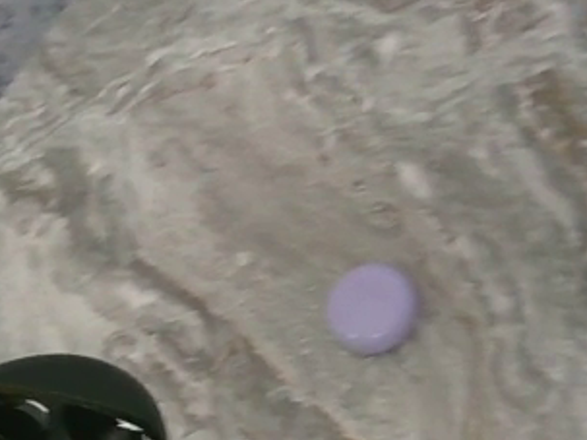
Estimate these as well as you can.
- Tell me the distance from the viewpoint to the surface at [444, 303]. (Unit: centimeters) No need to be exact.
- 40 cm
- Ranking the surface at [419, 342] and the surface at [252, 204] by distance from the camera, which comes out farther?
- the surface at [252, 204]
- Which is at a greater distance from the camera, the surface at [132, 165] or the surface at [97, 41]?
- the surface at [97, 41]
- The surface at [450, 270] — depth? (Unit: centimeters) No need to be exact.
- 41 cm
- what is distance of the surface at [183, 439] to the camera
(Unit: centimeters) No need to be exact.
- 43 cm
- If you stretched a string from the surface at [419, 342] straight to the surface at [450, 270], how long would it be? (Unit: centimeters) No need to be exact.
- 4 cm
